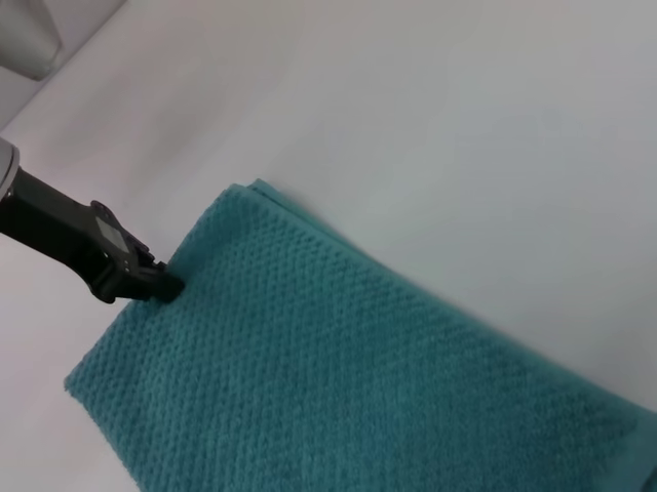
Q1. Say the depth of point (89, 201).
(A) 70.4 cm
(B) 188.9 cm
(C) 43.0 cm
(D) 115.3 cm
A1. C

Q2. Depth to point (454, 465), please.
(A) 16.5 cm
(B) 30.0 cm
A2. B

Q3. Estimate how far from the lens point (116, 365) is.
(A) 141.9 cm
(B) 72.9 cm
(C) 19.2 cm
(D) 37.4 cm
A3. D

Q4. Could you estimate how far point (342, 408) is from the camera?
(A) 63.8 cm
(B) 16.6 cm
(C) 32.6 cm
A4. C

